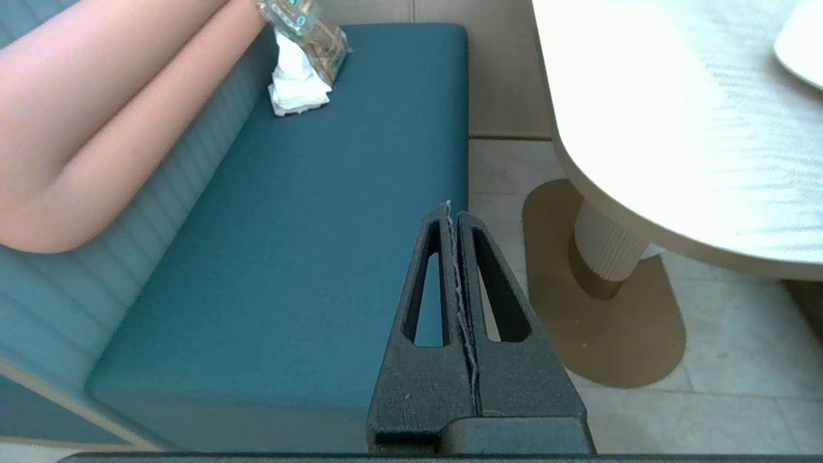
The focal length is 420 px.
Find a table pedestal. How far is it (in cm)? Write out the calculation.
Location: (604, 258)
Edges: (573, 236), (629, 276)
Span in the image = √((629 − 573)² + (276 − 236)²) = 69 px
Real span ≈ 17.4 cm
Distance = focal length × real span / span in the image = 420 × 17.4 / 69 = 105.9 cm
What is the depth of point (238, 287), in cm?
67.5
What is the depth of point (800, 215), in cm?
33.2
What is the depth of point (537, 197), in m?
1.433
